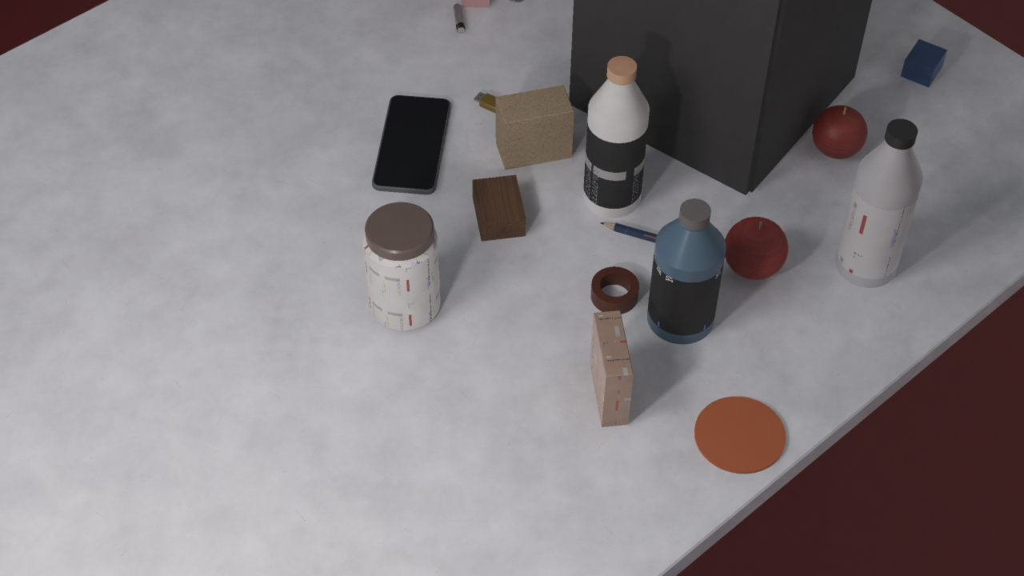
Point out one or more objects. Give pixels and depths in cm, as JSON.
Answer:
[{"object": "pencil", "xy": [631, 231], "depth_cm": 174.5}, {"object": "block", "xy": [498, 208], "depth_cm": 173.7}]

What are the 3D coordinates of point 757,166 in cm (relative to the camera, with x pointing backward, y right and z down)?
(-176.4, 26.9, -13.3)

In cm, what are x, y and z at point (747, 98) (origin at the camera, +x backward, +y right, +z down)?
(-169.0, 24.7, -19.9)

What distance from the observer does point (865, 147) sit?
6.036ft

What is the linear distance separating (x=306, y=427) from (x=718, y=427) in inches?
16.01

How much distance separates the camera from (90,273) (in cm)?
171.4

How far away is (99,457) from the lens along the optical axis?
5.138ft

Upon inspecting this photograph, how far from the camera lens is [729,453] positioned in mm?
1568

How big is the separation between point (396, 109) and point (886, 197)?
583 millimetres

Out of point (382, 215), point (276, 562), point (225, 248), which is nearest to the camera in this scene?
point (276, 562)

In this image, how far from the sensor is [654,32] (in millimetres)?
1713

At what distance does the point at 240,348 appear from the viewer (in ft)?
5.418

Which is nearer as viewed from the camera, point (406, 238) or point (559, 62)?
point (406, 238)

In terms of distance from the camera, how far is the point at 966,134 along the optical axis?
1855mm

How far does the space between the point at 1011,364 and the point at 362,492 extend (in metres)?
1.522

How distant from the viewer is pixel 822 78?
5.924ft

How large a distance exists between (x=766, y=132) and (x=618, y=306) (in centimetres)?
25.6

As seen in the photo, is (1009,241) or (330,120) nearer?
(1009,241)
